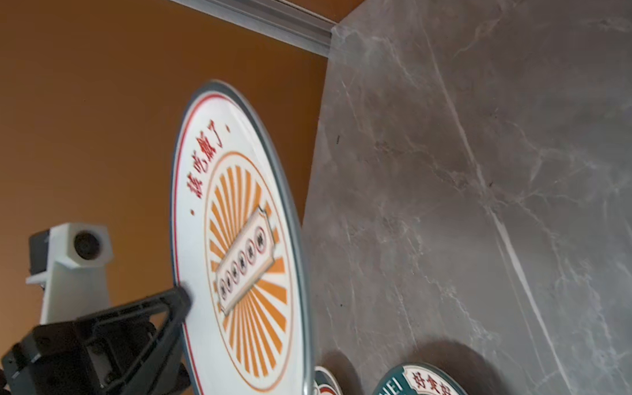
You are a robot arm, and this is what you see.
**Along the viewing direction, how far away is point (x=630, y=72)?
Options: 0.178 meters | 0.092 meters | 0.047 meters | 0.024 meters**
0.178 meters

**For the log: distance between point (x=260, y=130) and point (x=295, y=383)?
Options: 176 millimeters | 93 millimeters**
93 millimeters

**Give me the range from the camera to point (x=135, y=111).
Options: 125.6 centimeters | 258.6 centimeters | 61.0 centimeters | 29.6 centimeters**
61.0 centimeters

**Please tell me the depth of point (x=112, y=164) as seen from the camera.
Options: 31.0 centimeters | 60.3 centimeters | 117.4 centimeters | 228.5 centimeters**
60.3 centimeters

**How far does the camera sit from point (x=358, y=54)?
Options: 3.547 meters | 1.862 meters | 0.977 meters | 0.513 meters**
0.513 meters

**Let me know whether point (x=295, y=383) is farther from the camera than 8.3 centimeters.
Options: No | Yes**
Yes

